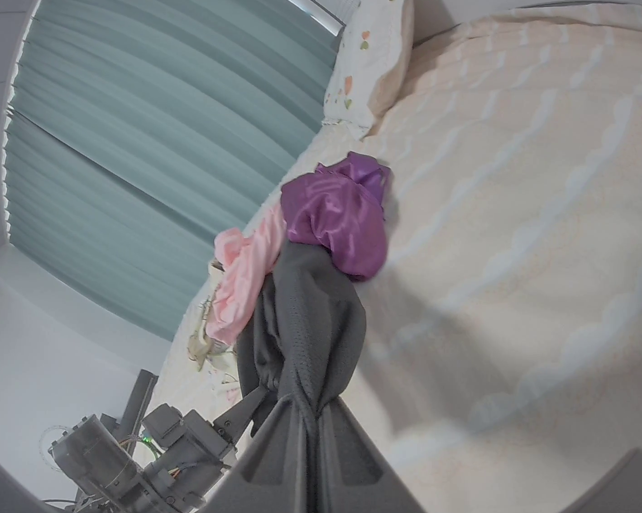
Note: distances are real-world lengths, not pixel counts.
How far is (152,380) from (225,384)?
2713 mm

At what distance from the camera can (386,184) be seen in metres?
0.304

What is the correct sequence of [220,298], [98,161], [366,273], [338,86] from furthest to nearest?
[98,161], [338,86], [220,298], [366,273]

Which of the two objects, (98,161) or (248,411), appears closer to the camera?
(248,411)

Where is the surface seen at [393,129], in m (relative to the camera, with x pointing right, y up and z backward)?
(0.130, 0.225, -0.385)

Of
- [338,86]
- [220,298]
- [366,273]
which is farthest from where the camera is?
[338,86]

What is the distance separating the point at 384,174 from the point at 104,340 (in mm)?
3111

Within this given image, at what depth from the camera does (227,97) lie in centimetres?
120.0

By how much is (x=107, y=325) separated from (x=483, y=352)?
10.619ft

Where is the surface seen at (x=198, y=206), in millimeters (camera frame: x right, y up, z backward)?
(-892, 381, -1574)

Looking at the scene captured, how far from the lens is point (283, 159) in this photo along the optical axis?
146.4 centimetres

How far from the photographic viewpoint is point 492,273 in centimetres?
13.7

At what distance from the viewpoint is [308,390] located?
8.2cm

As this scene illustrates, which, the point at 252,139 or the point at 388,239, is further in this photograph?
the point at 252,139

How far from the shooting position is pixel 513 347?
0.340 ft

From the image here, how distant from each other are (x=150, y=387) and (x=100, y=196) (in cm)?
204.2

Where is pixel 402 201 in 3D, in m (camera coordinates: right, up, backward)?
(0.093, 0.063, -0.260)

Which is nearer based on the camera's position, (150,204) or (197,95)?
(197,95)

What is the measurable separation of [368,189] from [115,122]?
1.864 m

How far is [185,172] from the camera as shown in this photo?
142.2cm

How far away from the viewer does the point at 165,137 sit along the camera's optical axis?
49.78 inches

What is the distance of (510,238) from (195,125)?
1.659 metres

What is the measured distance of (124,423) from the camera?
5.016 feet
